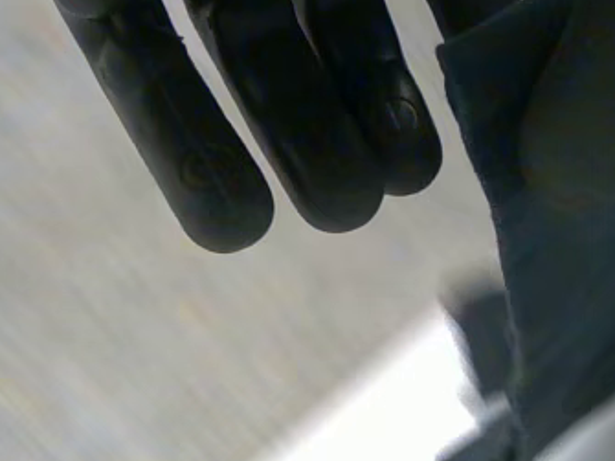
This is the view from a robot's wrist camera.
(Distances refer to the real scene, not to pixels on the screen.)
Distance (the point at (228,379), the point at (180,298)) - 3.3 inches.
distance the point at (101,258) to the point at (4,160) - 4.2 inches.
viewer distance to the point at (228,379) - 25.6 inches.
